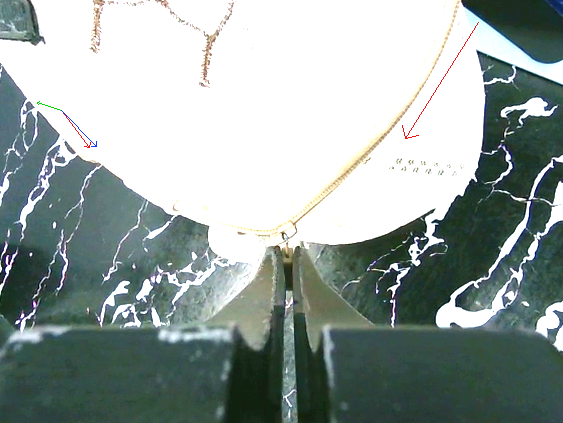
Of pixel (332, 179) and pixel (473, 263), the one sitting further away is pixel (473, 263).
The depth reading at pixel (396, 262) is 8 inches.
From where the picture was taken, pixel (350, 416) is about 1 inch away.
